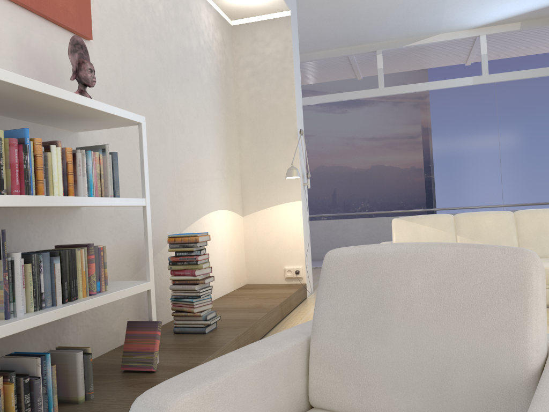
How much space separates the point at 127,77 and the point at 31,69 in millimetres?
928

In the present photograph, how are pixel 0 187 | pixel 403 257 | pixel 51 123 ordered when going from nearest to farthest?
pixel 403 257, pixel 0 187, pixel 51 123

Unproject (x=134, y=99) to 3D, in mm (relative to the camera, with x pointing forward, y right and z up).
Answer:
(3448, -1013, 772)

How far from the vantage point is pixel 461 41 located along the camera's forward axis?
24.5 ft

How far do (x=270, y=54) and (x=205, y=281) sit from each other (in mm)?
3110

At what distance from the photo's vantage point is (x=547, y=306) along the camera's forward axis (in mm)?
4177

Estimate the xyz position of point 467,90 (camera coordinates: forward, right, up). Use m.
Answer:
(7.27, 2.96, 1.76)

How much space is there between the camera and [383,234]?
8.70m

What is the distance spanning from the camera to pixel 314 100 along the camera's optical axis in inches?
311

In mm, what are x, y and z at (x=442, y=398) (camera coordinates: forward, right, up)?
(1198, 424, -484)

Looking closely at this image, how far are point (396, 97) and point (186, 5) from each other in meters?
11.1

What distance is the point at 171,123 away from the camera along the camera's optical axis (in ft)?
13.0

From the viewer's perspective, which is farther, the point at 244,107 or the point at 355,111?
the point at 355,111

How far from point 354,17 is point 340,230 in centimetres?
387

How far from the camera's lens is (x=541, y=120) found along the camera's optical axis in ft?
23.0

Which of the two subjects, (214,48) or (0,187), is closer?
(0,187)

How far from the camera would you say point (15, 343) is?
230 centimetres

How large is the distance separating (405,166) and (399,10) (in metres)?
7.99

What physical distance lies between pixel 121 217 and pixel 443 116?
225 inches

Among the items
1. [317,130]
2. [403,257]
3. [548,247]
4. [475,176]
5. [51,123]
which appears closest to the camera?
[403,257]

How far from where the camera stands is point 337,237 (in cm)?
893

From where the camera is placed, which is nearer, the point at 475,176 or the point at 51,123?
the point at 51,123

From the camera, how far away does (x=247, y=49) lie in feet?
18.0
